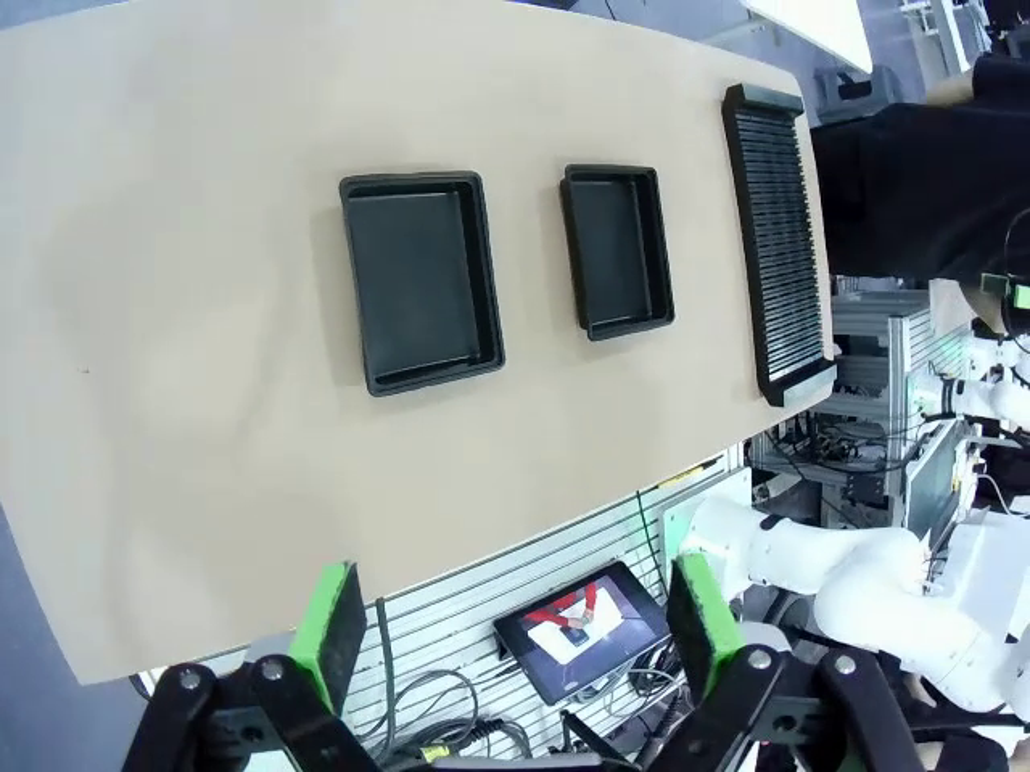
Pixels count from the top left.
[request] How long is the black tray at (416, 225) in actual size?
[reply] 189 mm
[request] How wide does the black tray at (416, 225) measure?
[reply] 129 mm
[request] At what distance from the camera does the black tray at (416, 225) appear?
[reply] 521 mm
